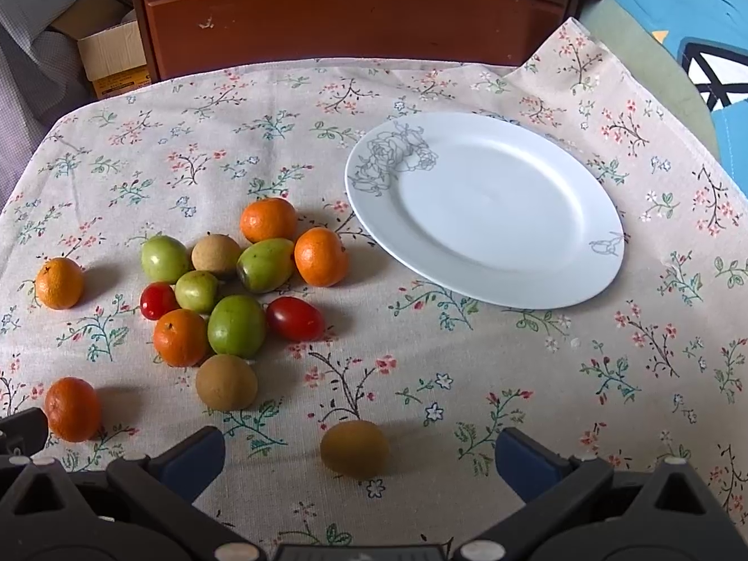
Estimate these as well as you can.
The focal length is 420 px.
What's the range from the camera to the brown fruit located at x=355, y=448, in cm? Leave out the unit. 16.9
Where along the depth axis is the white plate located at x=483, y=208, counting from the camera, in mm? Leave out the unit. 272
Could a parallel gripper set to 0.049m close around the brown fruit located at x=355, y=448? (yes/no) Yes.
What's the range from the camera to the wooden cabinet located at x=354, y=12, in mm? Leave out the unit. 318
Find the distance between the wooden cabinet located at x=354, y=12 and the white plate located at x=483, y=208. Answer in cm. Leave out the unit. 24.7
